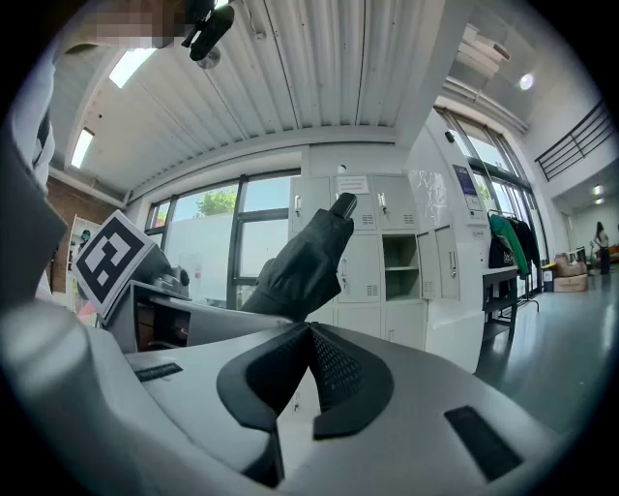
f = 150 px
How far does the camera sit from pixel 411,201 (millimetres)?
about 870 millimetres

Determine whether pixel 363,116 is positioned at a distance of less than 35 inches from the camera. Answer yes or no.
no

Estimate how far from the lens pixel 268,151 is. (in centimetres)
about 163.9 centimetres

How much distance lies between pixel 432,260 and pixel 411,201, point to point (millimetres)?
about 423 millimetres

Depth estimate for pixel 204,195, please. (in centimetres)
about 204.4 centimetres

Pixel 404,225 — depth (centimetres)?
about 84.7 centimetres

